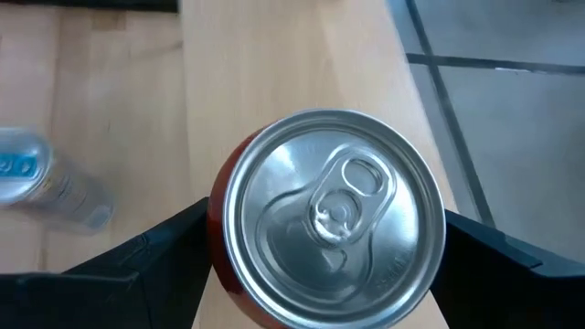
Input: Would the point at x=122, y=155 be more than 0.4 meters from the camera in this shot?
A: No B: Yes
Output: A: No
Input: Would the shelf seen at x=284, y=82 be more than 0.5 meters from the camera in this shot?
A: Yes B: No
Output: B: No
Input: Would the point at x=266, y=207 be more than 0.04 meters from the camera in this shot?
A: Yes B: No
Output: A: Yes
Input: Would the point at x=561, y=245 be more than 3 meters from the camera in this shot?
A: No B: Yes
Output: A: No
